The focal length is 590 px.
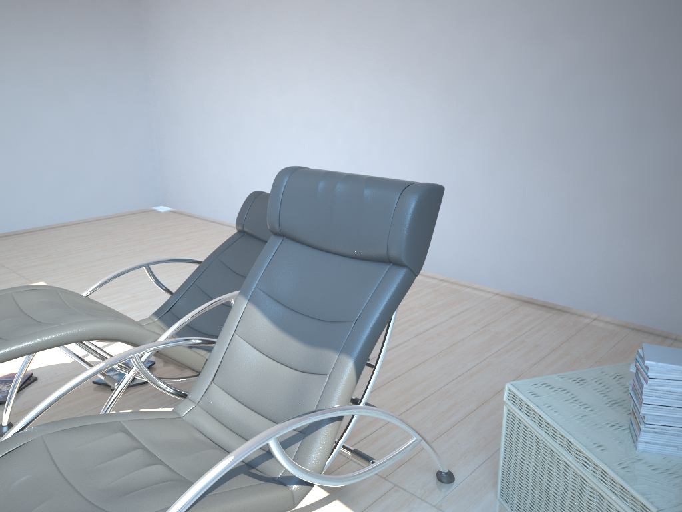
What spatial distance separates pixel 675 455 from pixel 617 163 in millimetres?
2444

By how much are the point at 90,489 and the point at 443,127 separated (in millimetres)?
3685

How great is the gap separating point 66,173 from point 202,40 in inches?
86.2

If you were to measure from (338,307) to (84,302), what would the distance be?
136 centimetres

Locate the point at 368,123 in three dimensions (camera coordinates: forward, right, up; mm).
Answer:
(5079, 238, 1143)

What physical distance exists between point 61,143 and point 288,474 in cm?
603

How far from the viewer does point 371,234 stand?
2080 millimetres

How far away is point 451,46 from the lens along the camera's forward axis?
4383mm

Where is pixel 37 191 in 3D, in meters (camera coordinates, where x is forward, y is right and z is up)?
(6.60, -3.39, 0.72)

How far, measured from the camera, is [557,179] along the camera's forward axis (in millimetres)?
4048

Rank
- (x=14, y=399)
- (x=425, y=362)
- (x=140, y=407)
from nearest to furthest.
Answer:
(x=14, y=399) < (x=140, y=407) < (x=425, y=362)

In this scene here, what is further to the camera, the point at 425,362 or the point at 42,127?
the point at 42,127

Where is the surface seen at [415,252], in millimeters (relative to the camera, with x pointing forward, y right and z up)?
(2007, 252, 12)

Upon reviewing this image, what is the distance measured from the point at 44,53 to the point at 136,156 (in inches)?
59.9

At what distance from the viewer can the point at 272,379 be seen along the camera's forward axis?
7.03 feet

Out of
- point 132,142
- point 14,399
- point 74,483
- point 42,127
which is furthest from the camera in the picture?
point 132,142

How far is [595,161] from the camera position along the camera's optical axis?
3.85 metres

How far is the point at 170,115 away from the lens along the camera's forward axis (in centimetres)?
716

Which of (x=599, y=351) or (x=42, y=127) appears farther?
(x=42, y=127)

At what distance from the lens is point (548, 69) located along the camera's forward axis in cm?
393

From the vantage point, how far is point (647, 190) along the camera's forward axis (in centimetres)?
367

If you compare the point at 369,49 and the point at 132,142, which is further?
the point at 132,142

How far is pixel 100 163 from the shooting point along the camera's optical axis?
23.2 feet
